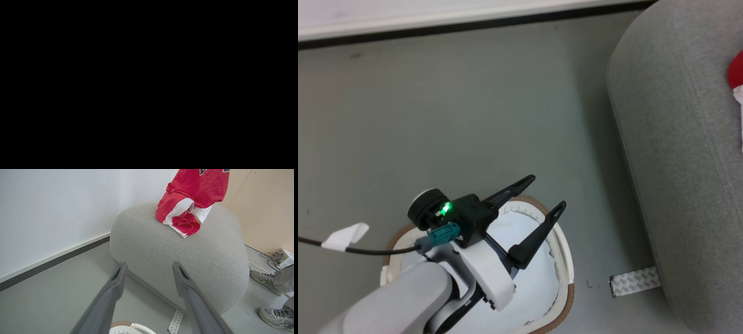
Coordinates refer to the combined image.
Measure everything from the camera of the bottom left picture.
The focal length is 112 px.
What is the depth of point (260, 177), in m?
1.077
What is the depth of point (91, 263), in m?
0.630
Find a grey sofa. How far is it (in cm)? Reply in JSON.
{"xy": [183, 253], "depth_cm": 36.6}
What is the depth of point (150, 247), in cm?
40.4
